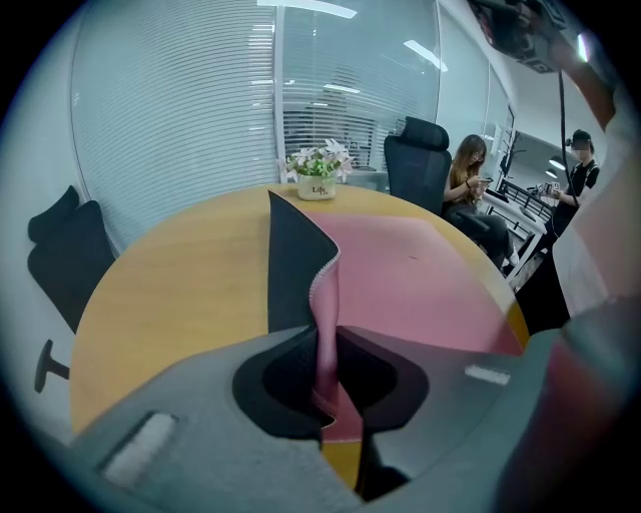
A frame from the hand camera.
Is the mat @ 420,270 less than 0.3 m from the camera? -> yes
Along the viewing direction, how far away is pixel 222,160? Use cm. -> 53.5 cm
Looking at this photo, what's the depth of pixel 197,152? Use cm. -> 46.4 cm
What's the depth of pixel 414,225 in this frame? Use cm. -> 35.2 cm
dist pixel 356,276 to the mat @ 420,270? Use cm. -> 11.3 cm
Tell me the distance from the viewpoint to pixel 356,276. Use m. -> 0.220 m
